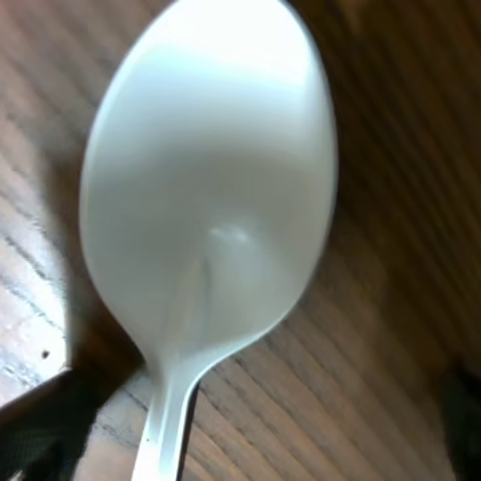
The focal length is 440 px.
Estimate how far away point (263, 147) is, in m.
0.065
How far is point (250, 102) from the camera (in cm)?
6.2
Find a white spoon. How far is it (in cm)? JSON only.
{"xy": [210, 174], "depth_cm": 6.7}
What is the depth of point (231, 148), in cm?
6.5
